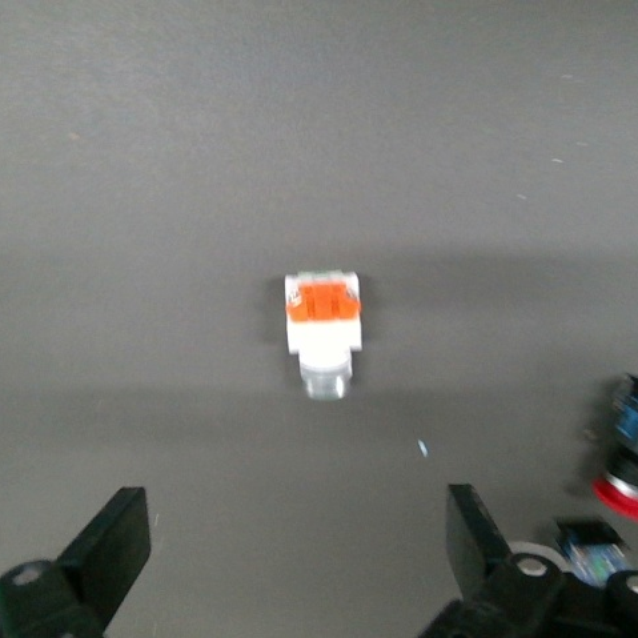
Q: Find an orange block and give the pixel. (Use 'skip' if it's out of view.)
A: (x=325, y=303)
